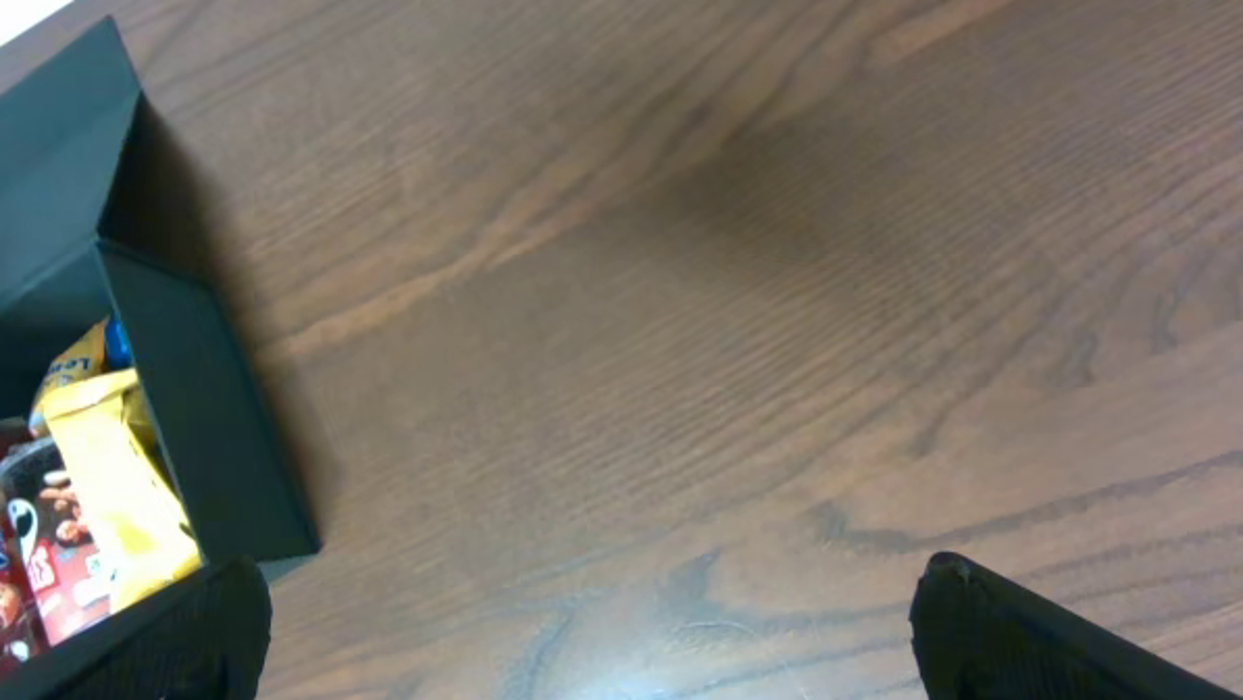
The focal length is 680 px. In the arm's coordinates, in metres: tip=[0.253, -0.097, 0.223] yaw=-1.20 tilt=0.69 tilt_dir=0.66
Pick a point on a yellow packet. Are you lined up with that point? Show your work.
Yellow packet: pixel (80, 361)
Spot straight below the gripper: (699, 542)
Gap right in the picture ≈ -0.326 m
Gap up in the picture ≈ 0.094 m
Picture right, in the arm's axes = (cos(yaw), sin(yaw)) = (cos(-1.20), sin(-1.20)) = (0.362, -0.932)
Picture up, in the arm's axes = (-sin(yaw), cos(yaw)) = (0.932, 0.362)
Move = gap right × picture right + gap up × picture up = -0.326 × (0.362, -0.932) + 0.094 × (0.932, 0.362) = (-0.030, 0.338) m
Target = tip + move = (0.253, -0.097) + (-0.030, 0.338) = (0.223, 0.241) m
Length of the move = √((-0.030)² + 0.338²) = 0.339 m
Lined up (within 0.02 m)? 0.339 ≥ 0.02, so no
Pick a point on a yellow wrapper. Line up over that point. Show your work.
Yellow wrapper: pixel (94, 411)
Spot straight below the gripper: (699, 542)
Gap right in the picture ≈ -0.278 m
Gap up in the picture ≈ 0.060 m
Picture right, in the arm's axes = (cos(yaw), sin(yaw)) = (cos(-1.20), sin(-1.20)) = (0.362, -0.932)
Picture up, in the arm's axes = (-sin(yaw), cos(yaw)) = (0.932, 0.362)
Move = gap right × picture right + gap up × picture up = -0.278 × (0.362, -0.932) + 0.060 × (0.932, 0.362) = (-0.045, 0.281) m
Target = tip + move = (0.253, -0.097) + (-0.045, 0.281) = (0.208, 0.184) m
Length of the move = √((-0.045)² + 0.281²) = 0.285 m
Already lined up (within 0.02 m)? 0.285 ≥ 0.02, so no
